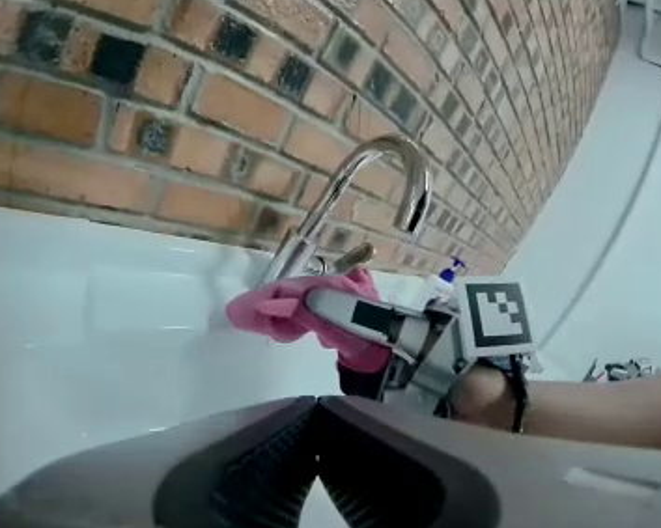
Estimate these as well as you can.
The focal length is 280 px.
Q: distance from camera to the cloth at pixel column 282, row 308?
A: 255mm
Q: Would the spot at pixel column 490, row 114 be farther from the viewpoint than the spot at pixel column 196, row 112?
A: yes
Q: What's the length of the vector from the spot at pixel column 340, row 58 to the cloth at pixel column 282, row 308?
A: 304mm
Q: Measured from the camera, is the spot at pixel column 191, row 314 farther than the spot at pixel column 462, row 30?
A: no
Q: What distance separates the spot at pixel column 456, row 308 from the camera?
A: 210mm
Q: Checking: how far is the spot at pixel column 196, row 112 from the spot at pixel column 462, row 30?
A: 443mm
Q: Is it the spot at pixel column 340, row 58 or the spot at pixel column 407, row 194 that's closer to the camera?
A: the spot at pixel column 407, row 194
